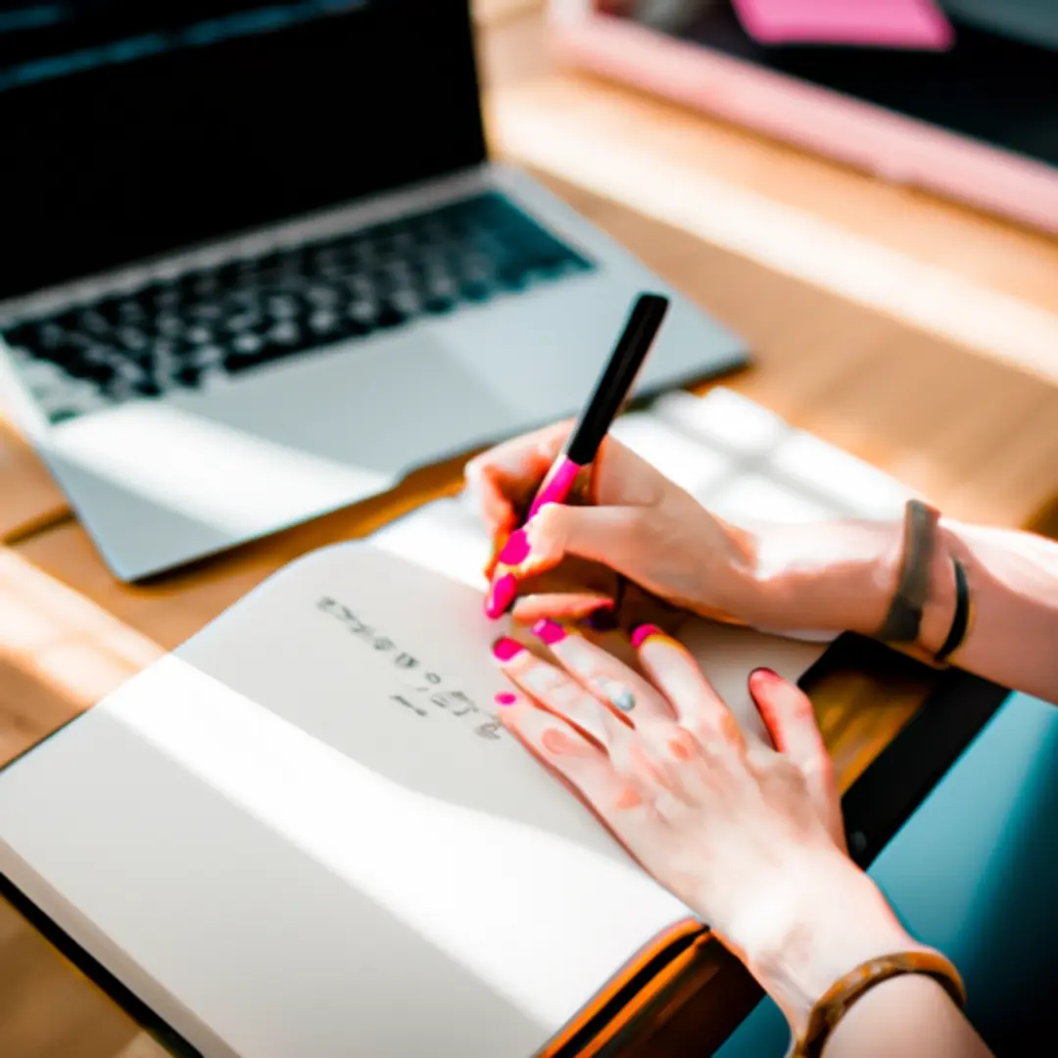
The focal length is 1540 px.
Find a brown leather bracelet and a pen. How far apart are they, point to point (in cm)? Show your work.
Brown leather bracelet: at (912, 574), depth ≈ 57.4 cm
Pen: at (583, 437), depth ≈ 55.9 cm
Gap in the image plane ≈ 13.3 cm
Depth gap = 57.4 − 55.9 = 1.5 cm
Straight-line distance = √(gap in the image plane² + depth gap²) = √(13.3² + 1.5²) = 13.4 cm
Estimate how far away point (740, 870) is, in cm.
50.3
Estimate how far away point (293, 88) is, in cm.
74.8
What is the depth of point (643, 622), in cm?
58.0
